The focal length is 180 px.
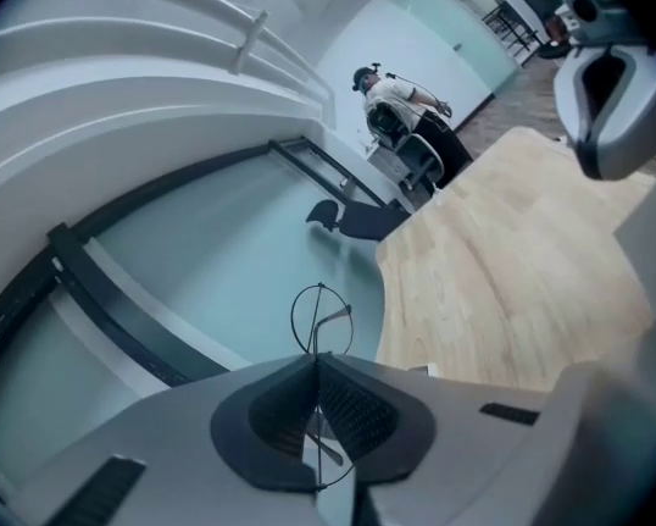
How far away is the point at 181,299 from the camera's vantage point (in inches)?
20.18

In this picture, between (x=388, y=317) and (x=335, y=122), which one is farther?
(x=335, y=122)

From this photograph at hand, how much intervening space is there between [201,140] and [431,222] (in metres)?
1.118

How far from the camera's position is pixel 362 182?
2249 mm

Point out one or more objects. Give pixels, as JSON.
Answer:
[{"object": "glasses", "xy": [318, 316]}]

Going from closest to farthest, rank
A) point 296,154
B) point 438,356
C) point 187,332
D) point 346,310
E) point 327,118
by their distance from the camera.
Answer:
1. point 438,356
2. point 187,332
3. point 346,310
4. point 296,154
5. point 327,118

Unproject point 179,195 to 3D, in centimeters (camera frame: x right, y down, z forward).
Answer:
(-70.6, -33.2, 70.3)

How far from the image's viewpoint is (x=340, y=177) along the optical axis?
2.134 metres

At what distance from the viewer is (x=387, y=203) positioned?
2355 millimetres

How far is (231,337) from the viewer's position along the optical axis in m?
0.562

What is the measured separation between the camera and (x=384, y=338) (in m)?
0.468

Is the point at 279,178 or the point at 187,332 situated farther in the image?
the point at 279,178

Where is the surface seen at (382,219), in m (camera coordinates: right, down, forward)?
(0.329, -0.266, 1.082)

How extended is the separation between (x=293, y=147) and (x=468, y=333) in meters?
2.036

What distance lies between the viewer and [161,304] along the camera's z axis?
0.460m

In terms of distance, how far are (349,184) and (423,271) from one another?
1831mm

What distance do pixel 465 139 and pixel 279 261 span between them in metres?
3.624

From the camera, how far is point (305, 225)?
119.1cm
